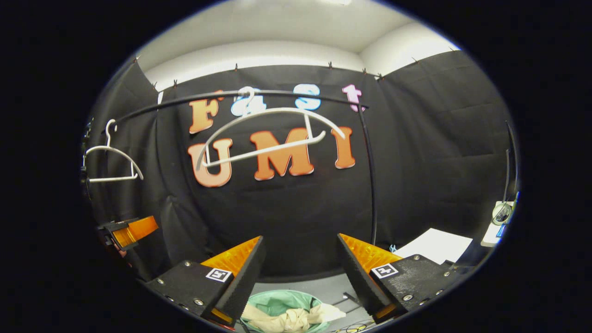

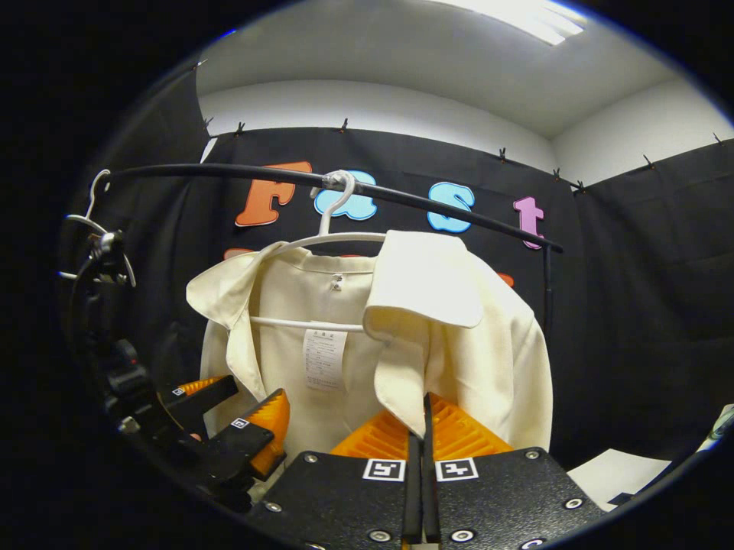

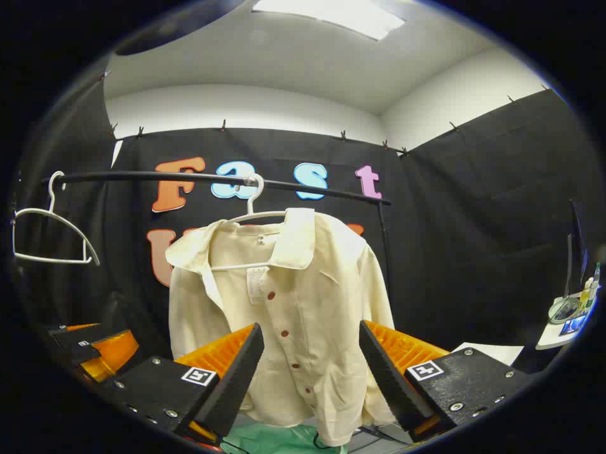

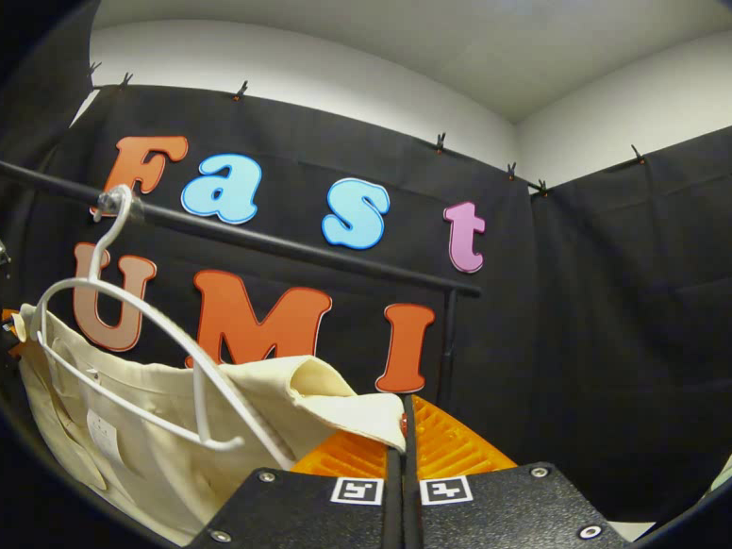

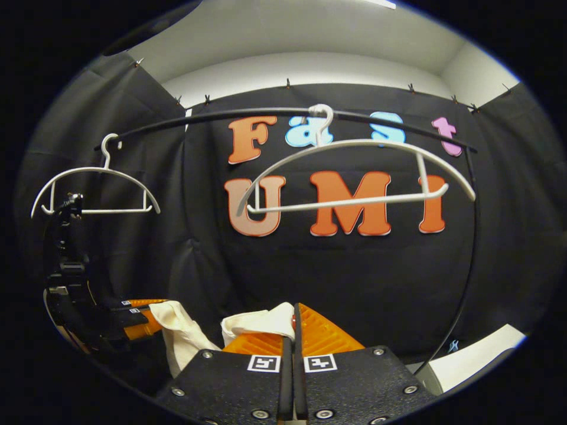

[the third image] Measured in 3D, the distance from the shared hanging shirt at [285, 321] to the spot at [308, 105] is 2300 millimeters.
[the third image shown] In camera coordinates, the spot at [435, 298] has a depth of 1078 millimeters.
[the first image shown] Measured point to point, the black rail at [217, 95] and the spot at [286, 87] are 798 millimeters apart.
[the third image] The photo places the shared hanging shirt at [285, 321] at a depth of 312 millimeters.
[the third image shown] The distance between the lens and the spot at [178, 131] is 945 millimeters.
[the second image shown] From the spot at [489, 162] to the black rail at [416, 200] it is 972 millimeters.
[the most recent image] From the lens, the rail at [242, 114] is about 293 millimeters away.
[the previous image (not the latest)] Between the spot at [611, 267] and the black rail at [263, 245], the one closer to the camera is the black rail at [263, 245].
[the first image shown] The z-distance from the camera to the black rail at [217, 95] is 275 millimeters.
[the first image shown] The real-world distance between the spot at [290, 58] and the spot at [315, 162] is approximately 1164 millimeters.
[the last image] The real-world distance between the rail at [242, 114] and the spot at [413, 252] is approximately 906 millimeters.
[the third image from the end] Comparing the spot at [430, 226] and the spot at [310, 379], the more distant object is the spot at [430, 226].
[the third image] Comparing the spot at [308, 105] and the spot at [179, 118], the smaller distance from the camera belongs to the spot at [179, 118].
